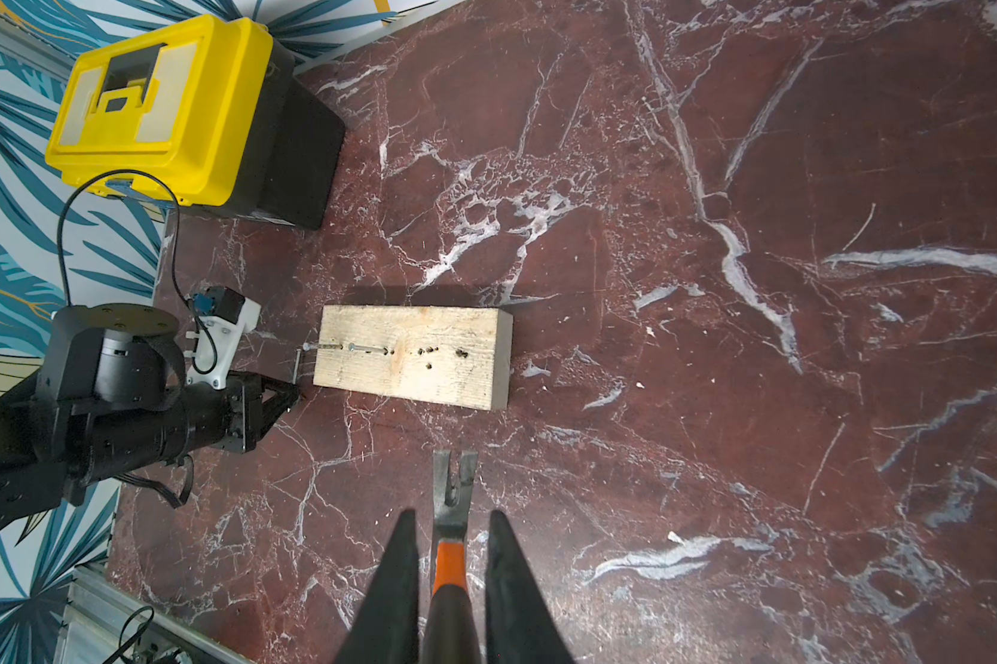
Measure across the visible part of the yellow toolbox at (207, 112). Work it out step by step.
True size ≈ 36.1 cm
Edges: (68, 84), (342, 139)
Apparent size = sqrt((342 - 68)^2 + (139 - 84)^2) = 279 px
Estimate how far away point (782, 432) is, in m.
0.270
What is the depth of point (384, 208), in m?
0.471
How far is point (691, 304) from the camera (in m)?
0.309
